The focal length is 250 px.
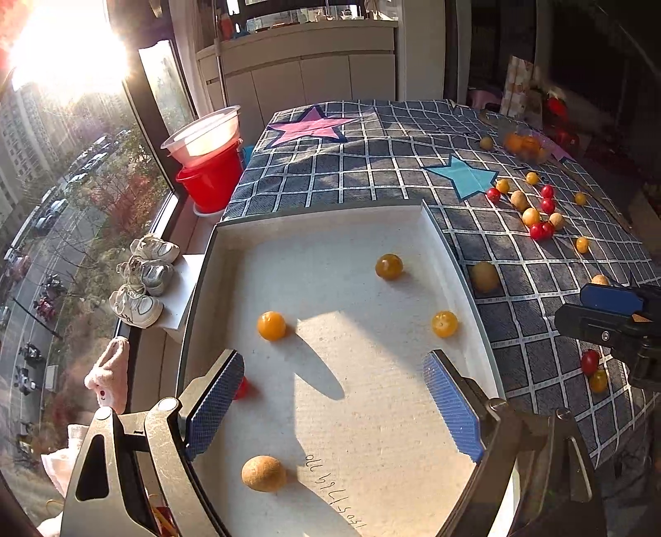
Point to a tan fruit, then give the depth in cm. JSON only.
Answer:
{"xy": [262, 473], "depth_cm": 11.3}

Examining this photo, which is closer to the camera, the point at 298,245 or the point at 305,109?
the point at 298,245

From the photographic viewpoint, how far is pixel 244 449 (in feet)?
0.459

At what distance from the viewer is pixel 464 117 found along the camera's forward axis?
46.9 centimetres

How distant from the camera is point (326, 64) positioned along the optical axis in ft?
3.541

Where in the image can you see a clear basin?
[204,136]

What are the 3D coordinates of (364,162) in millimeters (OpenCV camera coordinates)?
(46, -173, 341)

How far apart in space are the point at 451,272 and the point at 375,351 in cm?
8.6

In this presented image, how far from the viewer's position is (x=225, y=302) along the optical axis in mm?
211

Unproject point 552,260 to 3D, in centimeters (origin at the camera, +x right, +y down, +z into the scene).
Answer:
(25.2, -2.6, 21.2)

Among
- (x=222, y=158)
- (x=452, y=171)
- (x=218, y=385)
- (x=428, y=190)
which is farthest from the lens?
(x=222, y=158)

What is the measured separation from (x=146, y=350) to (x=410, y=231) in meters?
0.885

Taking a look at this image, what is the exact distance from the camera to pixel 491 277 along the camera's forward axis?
0.612 ft

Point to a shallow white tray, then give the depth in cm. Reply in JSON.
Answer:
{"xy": [322, 223], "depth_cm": 24.0}

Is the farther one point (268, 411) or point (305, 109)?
point (305, 109)

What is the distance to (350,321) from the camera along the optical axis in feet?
0.636

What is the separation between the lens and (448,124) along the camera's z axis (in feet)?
1.437

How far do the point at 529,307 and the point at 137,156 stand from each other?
1.419 meters

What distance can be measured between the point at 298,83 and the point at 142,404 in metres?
1.725

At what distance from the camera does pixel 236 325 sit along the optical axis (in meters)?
0.199
